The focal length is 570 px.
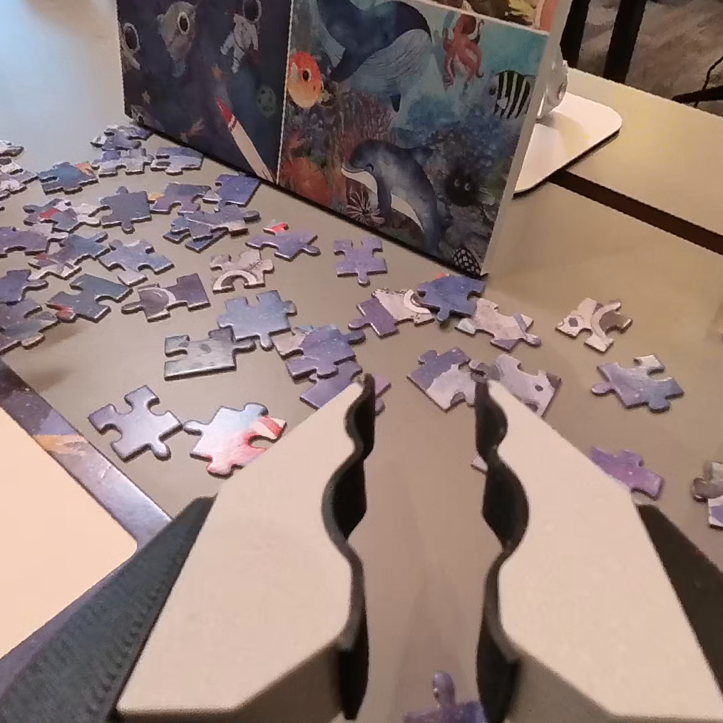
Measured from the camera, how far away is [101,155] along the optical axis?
1.409 ft

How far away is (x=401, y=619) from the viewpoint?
0.185 meters

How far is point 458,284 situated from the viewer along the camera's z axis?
12.19 inches

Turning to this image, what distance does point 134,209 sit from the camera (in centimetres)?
37.6

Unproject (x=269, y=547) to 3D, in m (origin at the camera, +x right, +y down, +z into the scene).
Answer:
(-0.013, 0.028, 0.084)

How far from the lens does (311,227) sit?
1.175ft

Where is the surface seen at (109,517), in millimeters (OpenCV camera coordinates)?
(-92, 61, 222)

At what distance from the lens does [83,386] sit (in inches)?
10.80

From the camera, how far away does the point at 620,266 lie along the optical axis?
31.9 centimetres

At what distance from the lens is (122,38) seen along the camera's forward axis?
0.437 m

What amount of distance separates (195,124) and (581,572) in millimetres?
411

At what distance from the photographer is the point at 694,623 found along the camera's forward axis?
0.065 meters

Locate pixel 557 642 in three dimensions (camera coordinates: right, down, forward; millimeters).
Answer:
(24, 35, 64)
